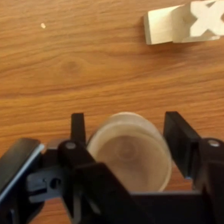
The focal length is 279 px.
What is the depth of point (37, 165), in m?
0.11
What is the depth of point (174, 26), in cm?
24.4
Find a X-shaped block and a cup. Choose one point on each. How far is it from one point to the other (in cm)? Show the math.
X-shaped block: at (208, 19), depth: about 20.9 cm
Cup: at (130, 158), depth: about 15.6 cm
Gap in the image plane: about 11.5 cm
Depth gap = 20.9 - 15.6 = 5.3 cm
Straight-line distance = sqrt(gap in the image plane^2 + depth gap^2) = sqrt(11.5^2 + 5.3^2) = 12.7 cm
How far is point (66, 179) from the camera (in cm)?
11.6
